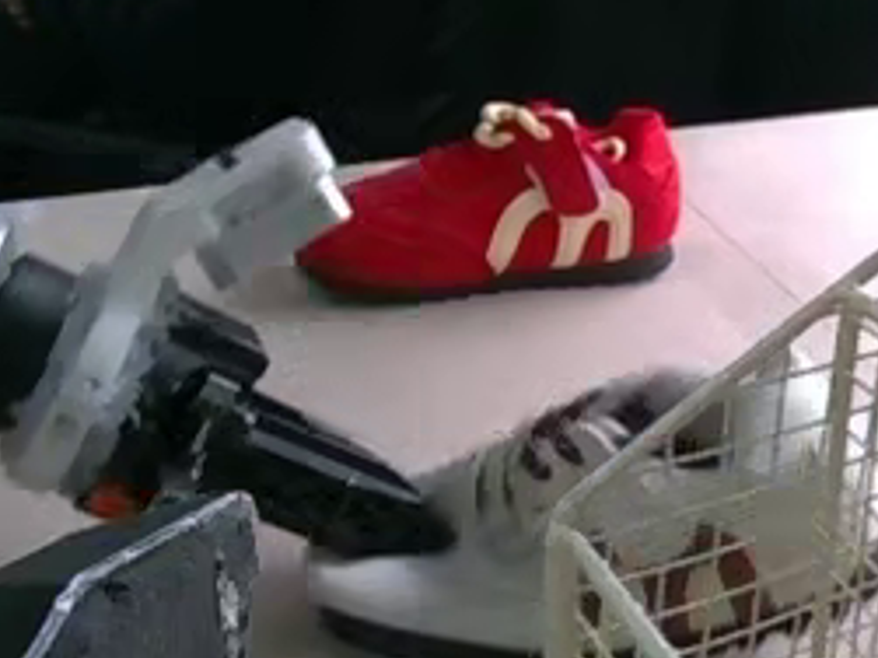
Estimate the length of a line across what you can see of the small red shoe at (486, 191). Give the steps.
Physical size ≈ 6.9 cm
Edge pixels: (480, 121), (495, 288)
Apparent size = √((495 − 480)² + (288 − 121)²) = 168 px
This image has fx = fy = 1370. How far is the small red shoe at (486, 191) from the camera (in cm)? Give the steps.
Depth = focal length × physical size / apparent size = 1370 × 6.9 / 168 = 56.3 cm
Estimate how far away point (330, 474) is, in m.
0.37
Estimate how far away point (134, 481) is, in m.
0.36
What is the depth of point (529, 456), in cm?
36.7
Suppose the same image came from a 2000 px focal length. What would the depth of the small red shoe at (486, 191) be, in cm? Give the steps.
Depth = focal length × physical size / apparent size = 2000 × 6.9 / 168 = 82.1 cm
